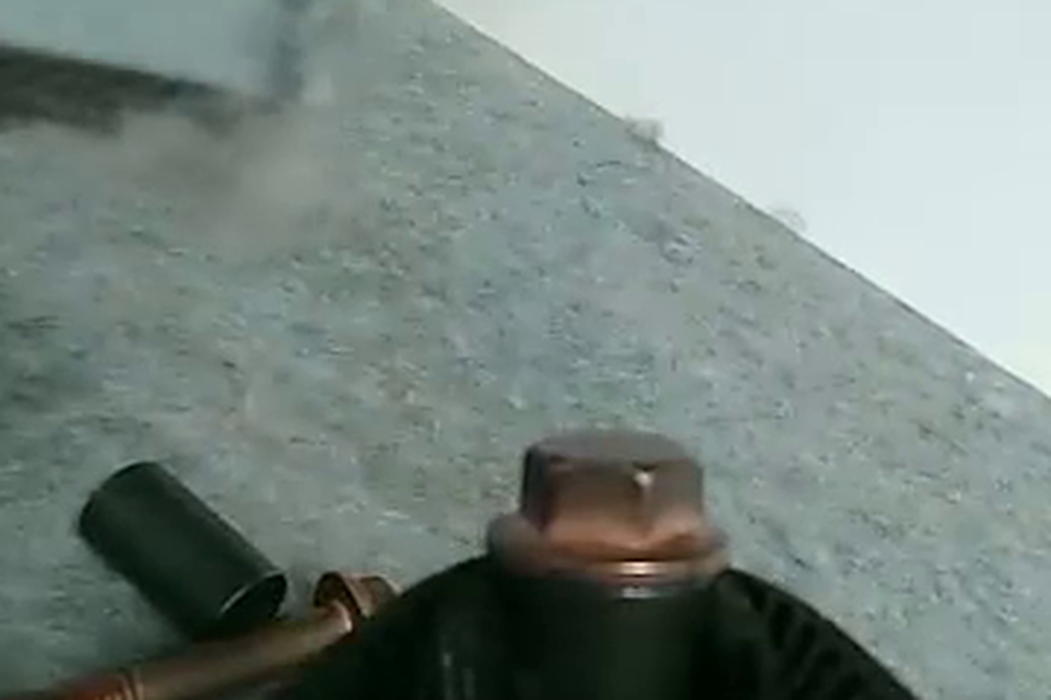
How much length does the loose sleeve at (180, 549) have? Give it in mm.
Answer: It's about 37 mm long.
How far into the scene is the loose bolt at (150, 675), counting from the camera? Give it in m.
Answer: 0.209 m, roughly.
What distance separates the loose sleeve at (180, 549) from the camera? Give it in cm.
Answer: 22.5 cm, roughly.
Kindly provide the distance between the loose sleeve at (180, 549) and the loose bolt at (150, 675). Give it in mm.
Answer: Looks like 24 mm.
